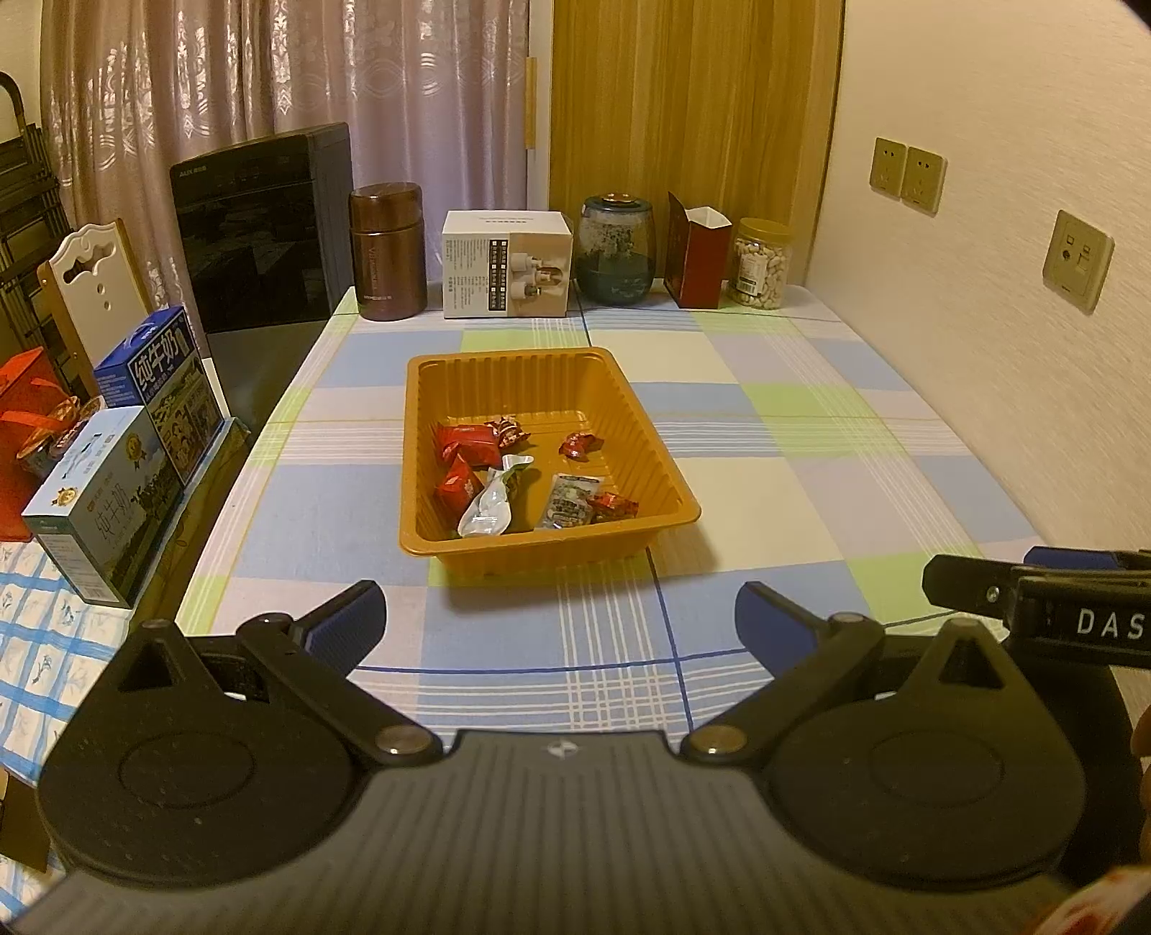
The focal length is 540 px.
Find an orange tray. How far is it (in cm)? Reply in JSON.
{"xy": [561, 390], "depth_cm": 57.5}
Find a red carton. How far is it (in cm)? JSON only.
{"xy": [701, 231], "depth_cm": 73.1}
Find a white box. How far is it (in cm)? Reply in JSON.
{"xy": [505, 261], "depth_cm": 71.4}
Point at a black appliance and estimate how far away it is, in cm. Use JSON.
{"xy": [261, 209], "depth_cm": 80.4}
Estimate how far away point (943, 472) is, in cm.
51.1
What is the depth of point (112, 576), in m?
0.585
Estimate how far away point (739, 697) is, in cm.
32.4
